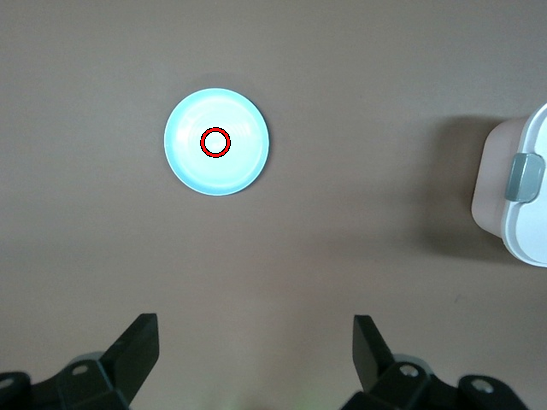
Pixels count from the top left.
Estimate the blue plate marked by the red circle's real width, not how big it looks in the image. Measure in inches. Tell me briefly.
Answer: 7.3 inches
